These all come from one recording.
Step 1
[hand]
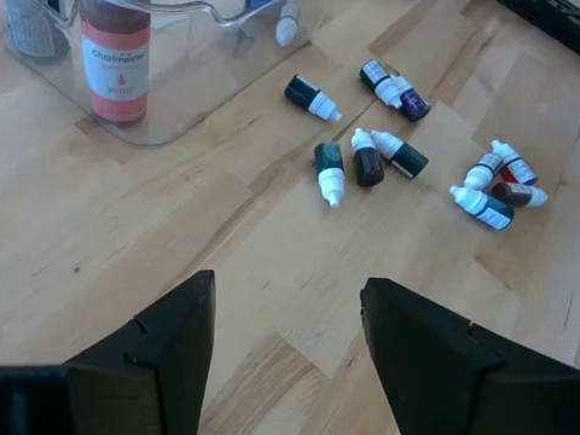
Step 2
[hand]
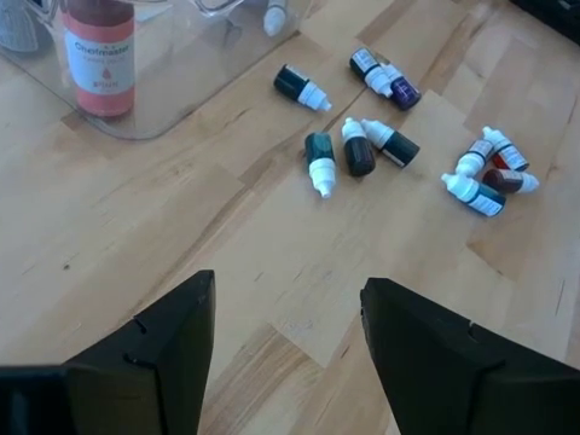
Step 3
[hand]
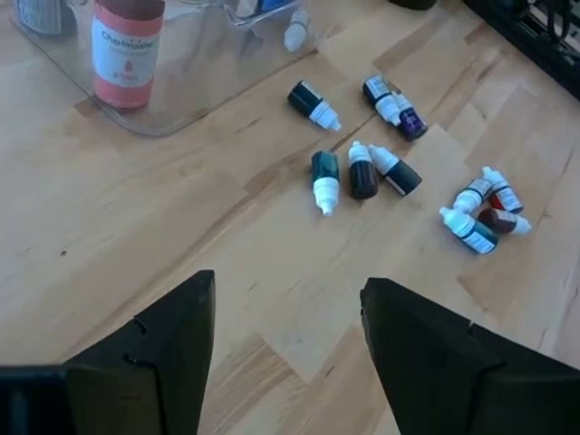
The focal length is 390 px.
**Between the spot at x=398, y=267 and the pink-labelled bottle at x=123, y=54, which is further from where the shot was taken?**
the spot at x=398, y=267

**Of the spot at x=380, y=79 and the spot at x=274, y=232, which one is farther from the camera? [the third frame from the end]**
the spot at x=380, y=79

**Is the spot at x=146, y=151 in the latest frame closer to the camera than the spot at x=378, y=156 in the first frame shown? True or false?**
true

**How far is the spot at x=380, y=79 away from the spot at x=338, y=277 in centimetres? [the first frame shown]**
18.9 cm

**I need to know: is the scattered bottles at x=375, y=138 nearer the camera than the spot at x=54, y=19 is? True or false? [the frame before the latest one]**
false

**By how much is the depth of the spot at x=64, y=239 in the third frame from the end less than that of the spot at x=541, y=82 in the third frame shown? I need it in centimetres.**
33.3 cm

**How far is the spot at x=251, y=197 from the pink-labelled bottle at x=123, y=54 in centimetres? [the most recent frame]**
11.3 cm

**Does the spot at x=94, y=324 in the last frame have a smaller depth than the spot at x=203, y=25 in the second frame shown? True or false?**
true

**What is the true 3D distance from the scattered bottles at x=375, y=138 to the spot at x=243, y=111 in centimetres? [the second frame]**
10.2 cm

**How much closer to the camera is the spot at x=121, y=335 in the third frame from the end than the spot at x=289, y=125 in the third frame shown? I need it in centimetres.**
24.0 cm

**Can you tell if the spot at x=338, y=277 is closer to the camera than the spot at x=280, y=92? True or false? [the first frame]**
true

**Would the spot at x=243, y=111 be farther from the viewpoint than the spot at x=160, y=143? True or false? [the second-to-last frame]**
true

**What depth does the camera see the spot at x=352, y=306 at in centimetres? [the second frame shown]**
23.9 cm

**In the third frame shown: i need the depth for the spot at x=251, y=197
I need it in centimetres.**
25.8 cm

